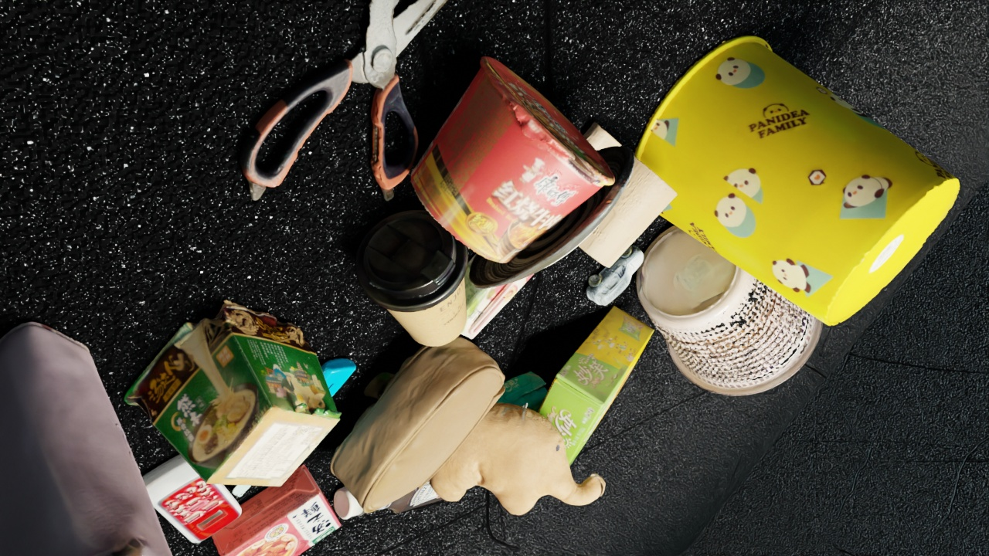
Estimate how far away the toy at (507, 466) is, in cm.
86.3
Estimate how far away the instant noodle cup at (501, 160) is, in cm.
55.8
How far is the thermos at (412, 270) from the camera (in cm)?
62.4
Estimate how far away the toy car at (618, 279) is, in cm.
90.8
